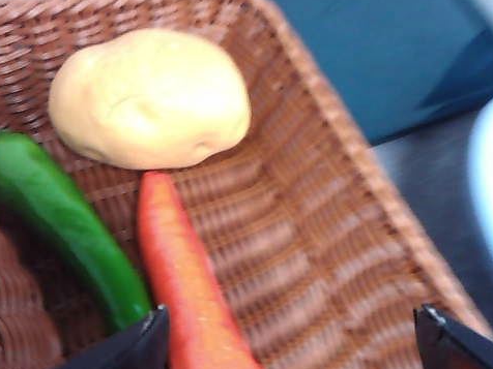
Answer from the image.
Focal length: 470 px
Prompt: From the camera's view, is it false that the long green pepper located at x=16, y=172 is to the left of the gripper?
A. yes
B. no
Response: B.

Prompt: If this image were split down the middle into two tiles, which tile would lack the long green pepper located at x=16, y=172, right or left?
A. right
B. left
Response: A.

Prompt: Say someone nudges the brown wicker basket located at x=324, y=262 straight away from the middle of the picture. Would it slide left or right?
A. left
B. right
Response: B.

